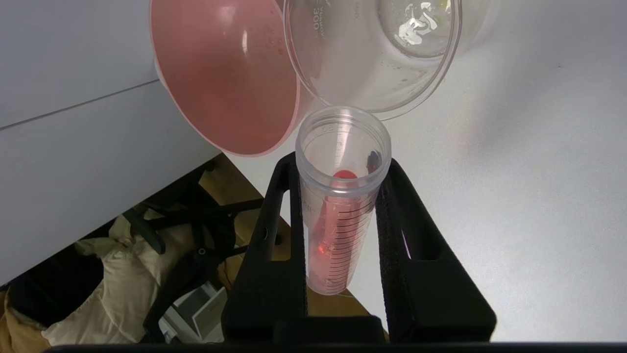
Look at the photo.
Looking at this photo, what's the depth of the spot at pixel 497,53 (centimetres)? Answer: 20.1 centimetres
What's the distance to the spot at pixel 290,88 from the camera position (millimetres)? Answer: 287 millimetres
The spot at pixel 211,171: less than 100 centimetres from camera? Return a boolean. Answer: False
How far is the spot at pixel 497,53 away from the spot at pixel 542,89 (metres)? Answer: 0.036 metres
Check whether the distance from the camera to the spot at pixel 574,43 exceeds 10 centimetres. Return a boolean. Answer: True
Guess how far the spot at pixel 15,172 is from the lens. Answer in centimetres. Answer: 36.3 centimetres
